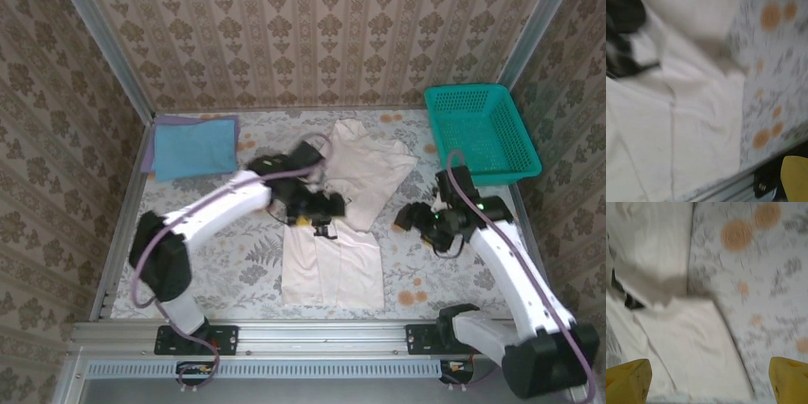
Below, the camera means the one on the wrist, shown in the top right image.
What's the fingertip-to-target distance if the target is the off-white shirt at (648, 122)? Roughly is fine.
0.16 metres, roughly.
